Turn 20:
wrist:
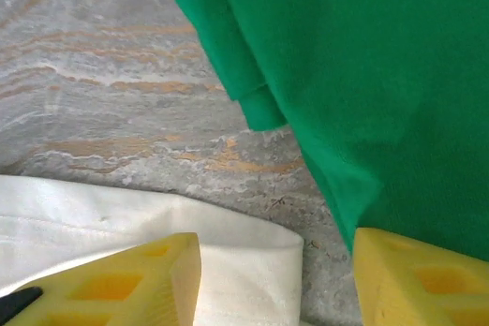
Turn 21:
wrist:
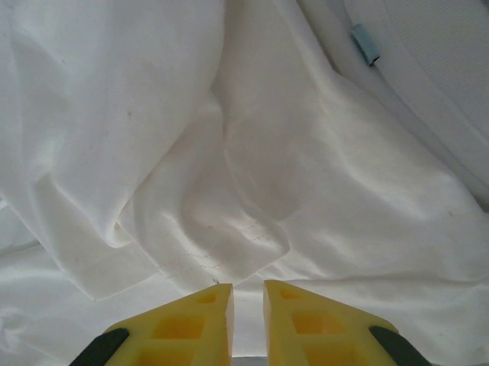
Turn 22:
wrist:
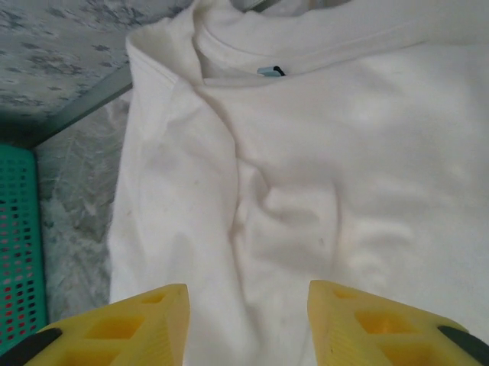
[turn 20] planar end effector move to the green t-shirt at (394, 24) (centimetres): 2.4 right, 5.5 up
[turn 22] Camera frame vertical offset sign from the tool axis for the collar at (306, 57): up
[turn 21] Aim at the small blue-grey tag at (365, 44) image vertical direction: up
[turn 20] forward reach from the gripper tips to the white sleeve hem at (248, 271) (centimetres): 1.3
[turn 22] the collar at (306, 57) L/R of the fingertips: right
